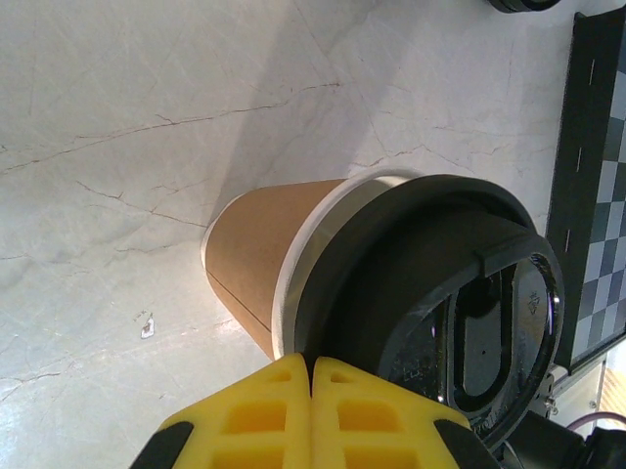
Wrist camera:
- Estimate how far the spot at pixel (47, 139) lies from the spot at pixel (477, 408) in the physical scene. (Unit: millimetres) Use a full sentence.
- The 3D distance between the spot at pixel (477, 408) and the spot at pixel (47, 139) comes to 172 millimetres.
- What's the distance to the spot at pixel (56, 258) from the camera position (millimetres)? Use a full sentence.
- Relative to the camera, the spot at pixel (56, 258) sits at a depth of 149 millimetres.
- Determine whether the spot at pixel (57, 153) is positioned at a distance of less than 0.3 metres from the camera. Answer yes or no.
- Yes.
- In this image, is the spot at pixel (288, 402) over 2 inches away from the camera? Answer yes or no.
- Yes.
